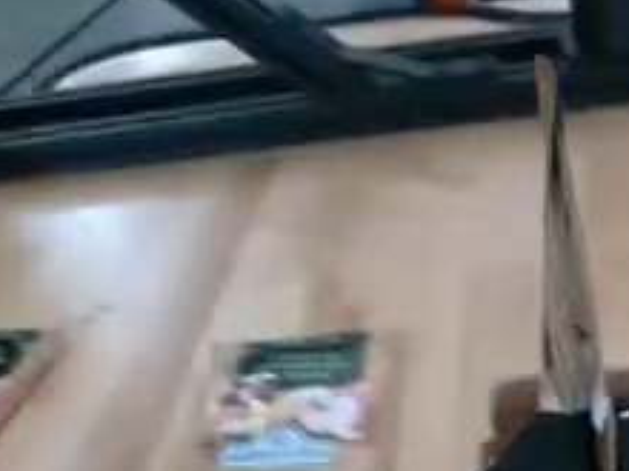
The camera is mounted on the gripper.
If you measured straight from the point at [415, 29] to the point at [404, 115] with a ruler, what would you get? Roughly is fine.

About 138 mm.

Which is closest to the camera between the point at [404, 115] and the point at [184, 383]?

The point at [184, 383].

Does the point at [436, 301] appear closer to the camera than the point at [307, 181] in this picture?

yes

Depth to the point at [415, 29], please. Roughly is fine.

574 mm, roughly.

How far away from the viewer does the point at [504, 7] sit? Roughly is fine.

Roughly 573 mm.

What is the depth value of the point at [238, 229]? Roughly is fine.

411 mm.

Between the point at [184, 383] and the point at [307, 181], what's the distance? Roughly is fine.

My estimate is 139 mm.

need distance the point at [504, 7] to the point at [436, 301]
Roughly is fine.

It comes to 305 mm.

